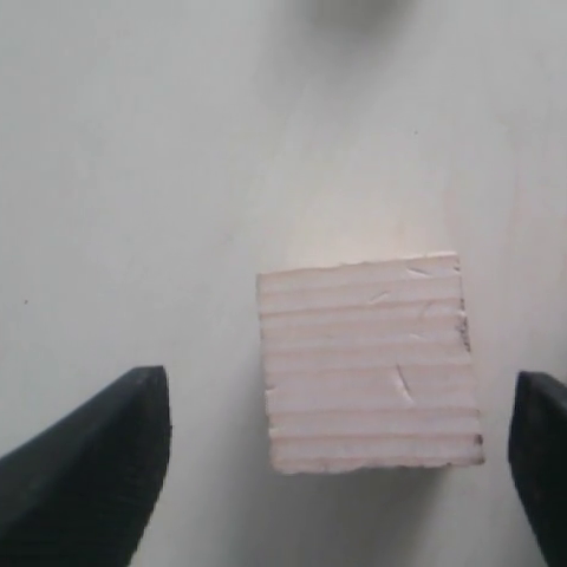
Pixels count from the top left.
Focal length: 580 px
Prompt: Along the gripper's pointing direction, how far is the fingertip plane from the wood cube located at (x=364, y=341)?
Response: Approx. 20 mm.

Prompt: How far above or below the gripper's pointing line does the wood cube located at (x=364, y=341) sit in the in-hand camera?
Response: 5 mm up.

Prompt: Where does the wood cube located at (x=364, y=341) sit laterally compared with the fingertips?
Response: 4 mm right.

